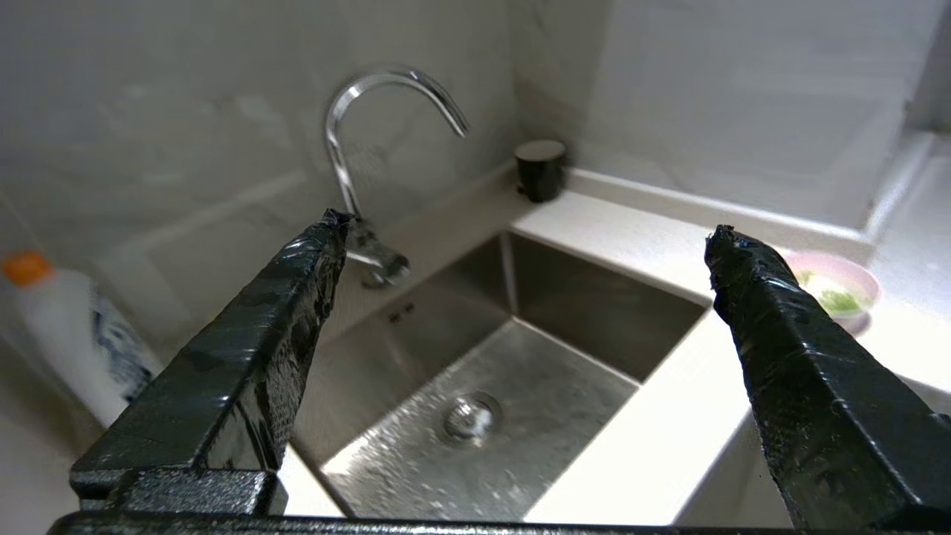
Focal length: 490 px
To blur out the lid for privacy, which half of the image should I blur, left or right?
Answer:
Left.
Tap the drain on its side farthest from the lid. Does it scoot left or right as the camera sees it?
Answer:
Left.
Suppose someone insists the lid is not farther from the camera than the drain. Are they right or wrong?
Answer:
Right.
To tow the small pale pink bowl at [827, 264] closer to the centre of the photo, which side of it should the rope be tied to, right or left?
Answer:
Left.
